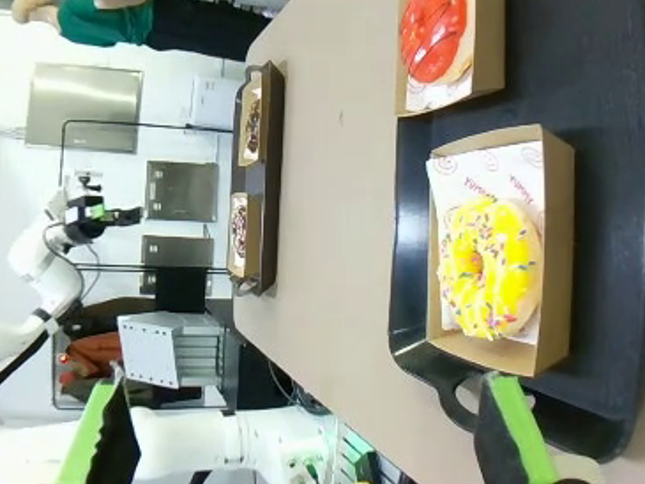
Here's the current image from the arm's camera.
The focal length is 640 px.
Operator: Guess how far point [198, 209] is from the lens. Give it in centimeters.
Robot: 479.2 cm
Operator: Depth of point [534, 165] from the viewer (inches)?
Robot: 14.2 in
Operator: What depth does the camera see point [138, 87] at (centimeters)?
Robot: 460.9 cm
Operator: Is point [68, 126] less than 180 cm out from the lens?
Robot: no
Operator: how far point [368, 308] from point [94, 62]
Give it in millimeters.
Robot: 4447 mm
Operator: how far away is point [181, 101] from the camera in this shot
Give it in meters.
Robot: 4.710 m
